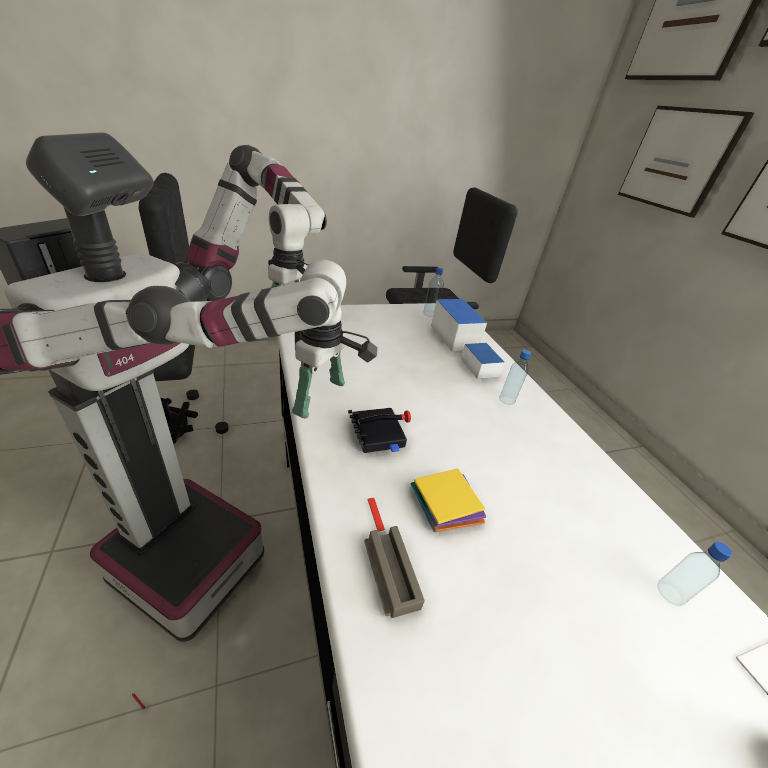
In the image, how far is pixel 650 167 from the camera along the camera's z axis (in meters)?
2.182

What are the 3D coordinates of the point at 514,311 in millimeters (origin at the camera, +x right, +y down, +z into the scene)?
(1173, -651, 3443)

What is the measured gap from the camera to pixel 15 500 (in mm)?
1616

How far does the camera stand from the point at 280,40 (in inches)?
75.33

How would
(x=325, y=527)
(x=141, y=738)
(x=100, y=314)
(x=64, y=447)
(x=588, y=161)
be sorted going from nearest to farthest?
1. (x=100, y=314)
2. (x=325, y=527)
3. (x=141, y=738)
4. (x=64, y=447)
5. (x=588, y=161)

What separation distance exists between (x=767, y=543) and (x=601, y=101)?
275.5 centimetres

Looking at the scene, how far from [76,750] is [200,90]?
2649 millimetres

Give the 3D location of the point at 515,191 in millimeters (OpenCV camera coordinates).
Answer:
(947, -1387, 2760)

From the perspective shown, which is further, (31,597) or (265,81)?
(265,81)

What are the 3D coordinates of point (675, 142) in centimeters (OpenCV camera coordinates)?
(155.7, -129.0, 204.7)

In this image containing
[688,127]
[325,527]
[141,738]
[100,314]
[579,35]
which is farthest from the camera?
[579,35]

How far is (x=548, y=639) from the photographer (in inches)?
28.85

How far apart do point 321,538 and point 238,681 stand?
797 mm

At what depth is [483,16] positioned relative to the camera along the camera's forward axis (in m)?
2.097

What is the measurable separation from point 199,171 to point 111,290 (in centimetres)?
182.3

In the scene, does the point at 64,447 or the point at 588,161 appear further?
the point at 588,161

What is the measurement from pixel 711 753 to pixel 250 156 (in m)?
1.422

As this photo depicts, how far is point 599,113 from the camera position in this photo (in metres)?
2.550

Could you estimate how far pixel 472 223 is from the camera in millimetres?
2231

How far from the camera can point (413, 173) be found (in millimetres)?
2479

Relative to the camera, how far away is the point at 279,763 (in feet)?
3.578

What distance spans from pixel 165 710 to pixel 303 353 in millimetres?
1275
